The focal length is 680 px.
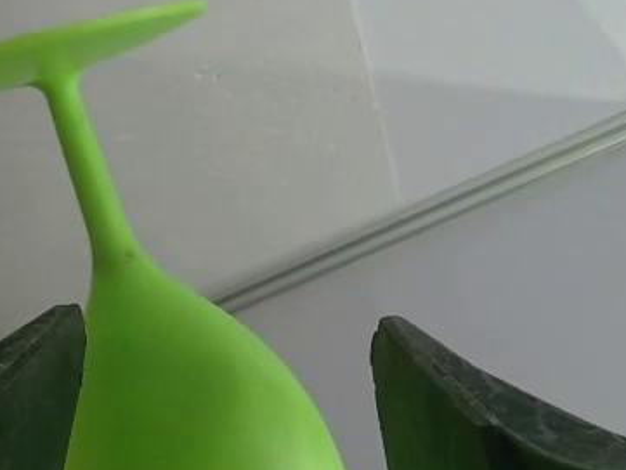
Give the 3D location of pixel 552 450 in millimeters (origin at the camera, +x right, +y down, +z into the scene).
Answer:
(26, 23, 77)

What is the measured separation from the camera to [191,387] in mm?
164

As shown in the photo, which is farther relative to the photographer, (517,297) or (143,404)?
(517,297)

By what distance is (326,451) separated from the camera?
17.7 cm

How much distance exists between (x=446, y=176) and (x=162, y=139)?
41.7 centimetres

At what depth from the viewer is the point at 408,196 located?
2.832 ft

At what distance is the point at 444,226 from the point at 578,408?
266mm

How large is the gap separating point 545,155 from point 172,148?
51.6 cm

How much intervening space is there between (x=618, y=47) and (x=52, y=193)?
1.879 feet

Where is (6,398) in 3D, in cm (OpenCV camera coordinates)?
(-4.4, 2.4, 9.4)

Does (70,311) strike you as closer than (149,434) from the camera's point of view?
Yes

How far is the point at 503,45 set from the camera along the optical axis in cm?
63.0

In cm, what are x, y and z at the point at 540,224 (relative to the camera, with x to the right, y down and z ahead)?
(28.1, -1.3, 88.2)

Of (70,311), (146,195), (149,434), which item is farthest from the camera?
(146,195)

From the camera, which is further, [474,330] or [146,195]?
[474,330]

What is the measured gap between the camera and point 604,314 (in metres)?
0.839

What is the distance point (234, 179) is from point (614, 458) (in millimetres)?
595

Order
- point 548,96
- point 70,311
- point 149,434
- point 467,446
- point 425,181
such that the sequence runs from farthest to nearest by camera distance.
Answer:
point 425,181, point 548,96, point 149,434, point 70,311, point 467,446

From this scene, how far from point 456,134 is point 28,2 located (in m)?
0.497

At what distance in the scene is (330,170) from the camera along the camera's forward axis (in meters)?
0.716

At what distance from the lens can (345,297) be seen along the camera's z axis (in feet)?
2.953

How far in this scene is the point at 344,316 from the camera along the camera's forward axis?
89.3 cm

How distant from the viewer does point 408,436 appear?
0.389ft
